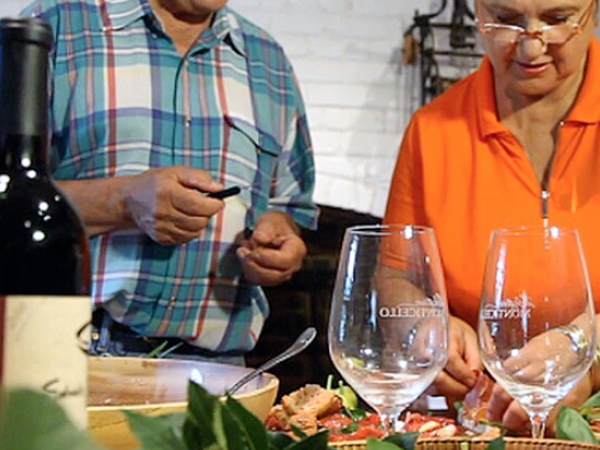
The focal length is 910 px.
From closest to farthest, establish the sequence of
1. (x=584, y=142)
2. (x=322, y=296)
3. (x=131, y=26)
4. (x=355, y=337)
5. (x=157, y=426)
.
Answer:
(x=157, y=426) → (x=355, y=337) → (x=584, y=142) → (x=131, y=26) → (x=322, y=296)

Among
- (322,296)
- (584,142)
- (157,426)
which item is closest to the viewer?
(157,426)

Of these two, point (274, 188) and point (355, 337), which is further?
point (274, 188)

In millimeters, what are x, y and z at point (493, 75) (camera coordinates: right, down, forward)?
(323, -251, 1498)

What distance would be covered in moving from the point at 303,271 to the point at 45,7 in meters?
1.68

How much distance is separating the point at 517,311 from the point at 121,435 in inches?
12.7

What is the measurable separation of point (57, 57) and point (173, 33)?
232 mm

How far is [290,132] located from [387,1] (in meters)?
1.69

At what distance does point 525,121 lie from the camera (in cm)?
145

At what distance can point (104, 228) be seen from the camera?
1.55 m

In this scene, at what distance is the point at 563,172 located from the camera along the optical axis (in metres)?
1.38

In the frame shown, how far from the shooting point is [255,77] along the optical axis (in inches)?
71.8

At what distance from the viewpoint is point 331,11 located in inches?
132

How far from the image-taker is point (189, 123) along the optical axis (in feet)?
5.66

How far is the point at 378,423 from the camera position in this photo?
2.66 ft

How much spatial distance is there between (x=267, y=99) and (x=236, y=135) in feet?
0.37

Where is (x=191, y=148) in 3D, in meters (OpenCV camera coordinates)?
(-0.20, -0.14, 1.73)

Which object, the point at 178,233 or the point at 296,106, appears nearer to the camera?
the point at 178,233

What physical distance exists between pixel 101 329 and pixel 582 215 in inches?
32.8

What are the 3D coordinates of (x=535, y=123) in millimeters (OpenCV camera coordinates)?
(380, -163, 1442)

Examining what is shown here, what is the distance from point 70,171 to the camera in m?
1.65

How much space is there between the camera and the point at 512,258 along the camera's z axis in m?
0.70

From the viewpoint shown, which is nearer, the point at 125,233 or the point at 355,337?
the point at 355,337
